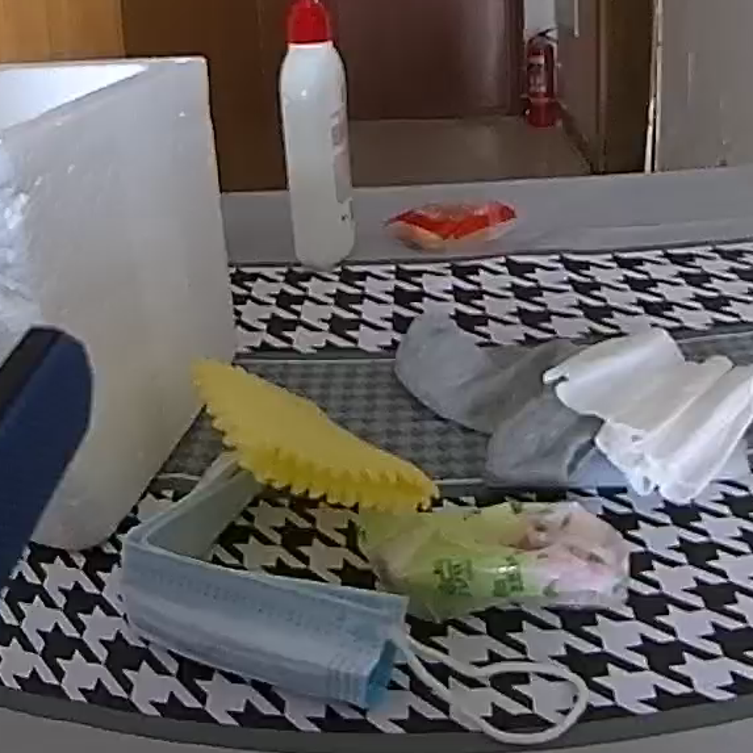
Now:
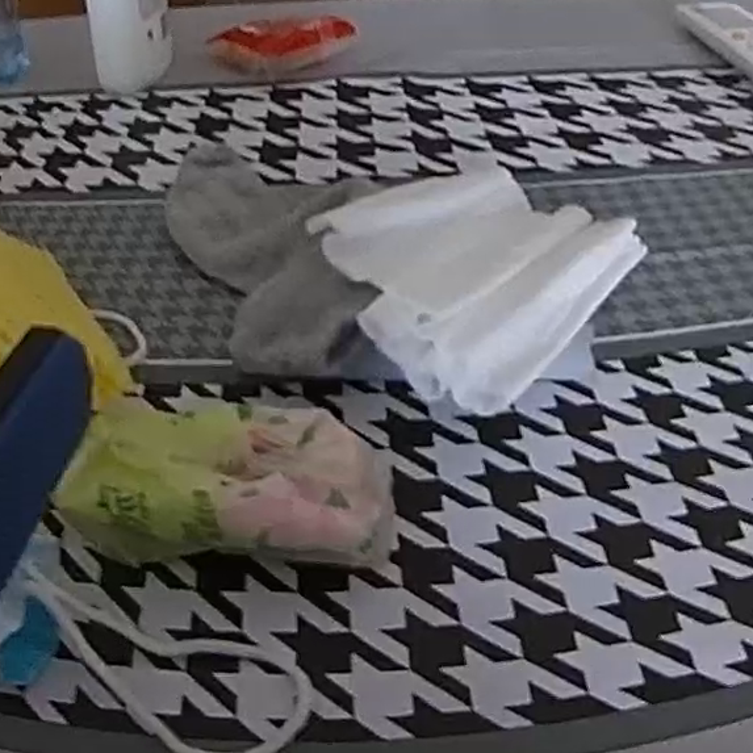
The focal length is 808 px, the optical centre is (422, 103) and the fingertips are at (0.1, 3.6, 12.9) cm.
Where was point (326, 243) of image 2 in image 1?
[560, 389]
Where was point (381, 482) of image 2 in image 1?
[624, 549]
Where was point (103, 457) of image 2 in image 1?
[436, 541]
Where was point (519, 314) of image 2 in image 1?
[698, 433]
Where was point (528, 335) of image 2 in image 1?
[706, 448]
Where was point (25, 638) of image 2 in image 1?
[376, 672]
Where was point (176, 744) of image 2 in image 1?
[496, 733]
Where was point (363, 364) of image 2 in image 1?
[588, 475]
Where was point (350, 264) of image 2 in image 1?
[578, 403]
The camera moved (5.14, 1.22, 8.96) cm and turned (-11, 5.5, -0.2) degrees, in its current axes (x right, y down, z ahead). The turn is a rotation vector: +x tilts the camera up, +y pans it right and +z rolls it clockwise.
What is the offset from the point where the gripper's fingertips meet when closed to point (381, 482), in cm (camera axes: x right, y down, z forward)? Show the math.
Same point in image 1: (624, 549)
Lens distortion: too large to triangulate
Depth ≈ 17.2 cm
Right of the camera ≈ -1.0 cm
Down from the camera ≈ 8.8 cm
Offset = (right, down, depth) - fingertips = (-1.0, 8.8, 17.2) - (0.1, 3.6, 12.9) = (-1.1, 5.2, 4.3) cm
Between the fingers? no
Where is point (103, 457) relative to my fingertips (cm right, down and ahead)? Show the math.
Same point in image 1: (436, 541)
Lens distortion: too large to triangulate
Depth ≈ 15.5 cm
Right of the camera ≈ -7.0 cm
Down from the camera ≈ 7.8 cm
Offset = (right, down, depth) - fingertips = (-7.0, 7.8, 15.5) - (0.1, 3.6, 12.9) = (-7.1, 4.2, 2.6) cm
Between the fingers? no
